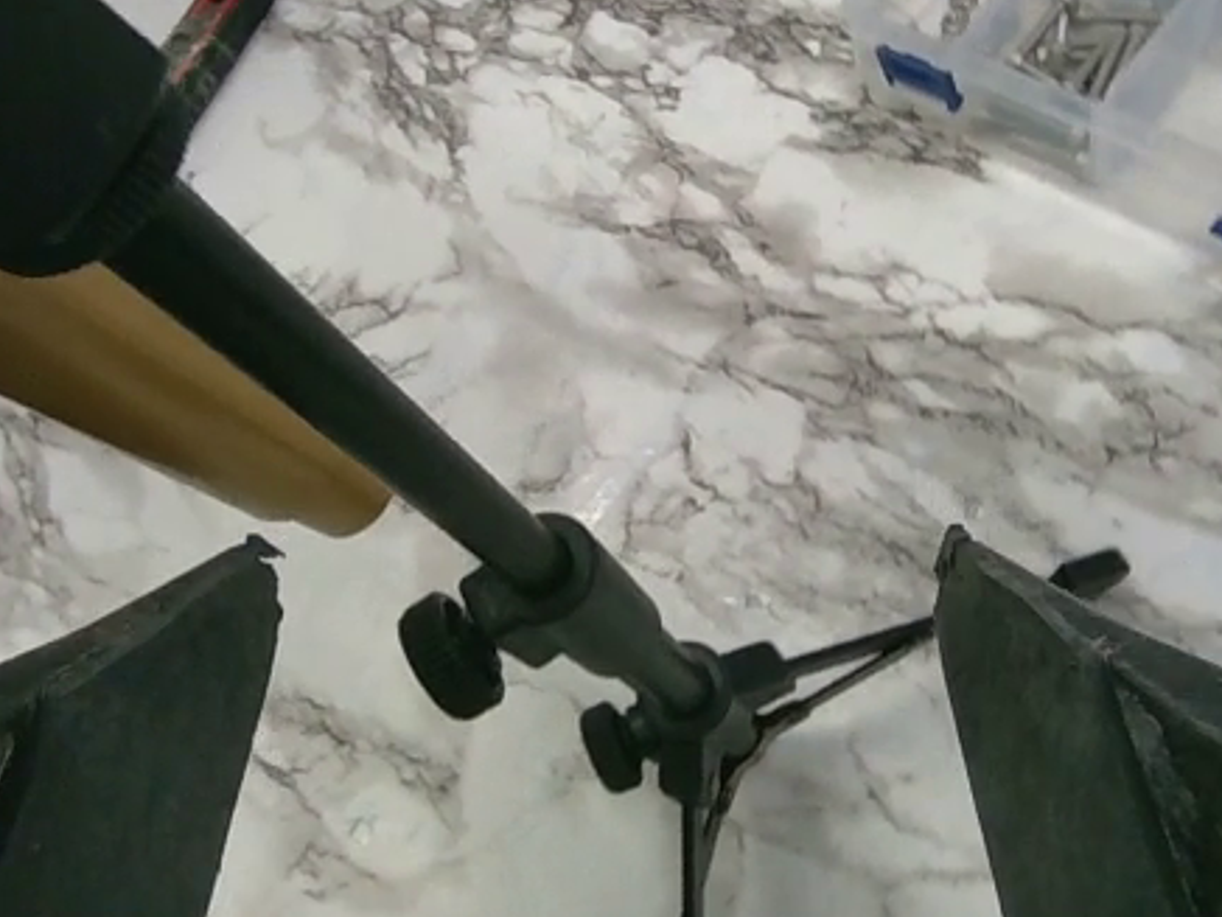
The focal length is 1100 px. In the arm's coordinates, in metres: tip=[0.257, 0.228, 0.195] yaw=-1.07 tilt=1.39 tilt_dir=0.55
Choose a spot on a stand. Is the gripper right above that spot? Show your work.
Stand: at (545, 598)
Spot straight below the gripper: (805, 804)
Error right in the picture ≈ -0.016 m
Error up in the picture ≈ 0.006 m
Picture right, in the arm's axes = (cos(yaw), sin(yaw)) = (cos(-1.07), sin(-1.07)) = (0.480, -0.877)
Picture up, in the arm's axes = (-sin(yaw), cos(yaw)) = (0.877, 0.480)
Move = error right × picture right + error up × picture up = -0.016 × (0.480, -0.877) + 0.006 × (0.877, 0.480) = (-0.002, 0.017) m
Goal = tip + move = (0.257, 0.228) + (-0.002, 0.017) = (0.255, 0.245) m
Distance to move = √((-0.002)² + 0.017²) = 0.017 m
Lined up (within 0.02 m)? 0.017 < 0.02, so yes
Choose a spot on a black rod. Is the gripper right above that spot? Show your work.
Black rod: at (183, 262)
Spot straight below the gripper: (805, 804)
Error right in the picture ≈ -0.016 m
Error up in the picture ≈ 0.003 m
Picture right, in the arm's axes = (cos(yaw), sin(yaw)) = (cos(-1.07), sin(-1.07)) = (0.480, -0.877)
Picture up, in the arm's axes = (-sin(yaw), cos(yaw)) = (0.877, 0.480)
Move = error right × picture right + error up × picture up = -0.016 × (0.480, -0.877) + 0.003 × (0.877, 0.480) = (-0.005, 0.015) m
Goal = tip + move = (0.257, 0.228) + (-0.005, 0.015) = (0.252, 0.243) m
Distance to move = √((-0.005)² + 0.015²) = 0.016 m
Lined up (within 0.02 m)? 0.016 < 0.02, so yes
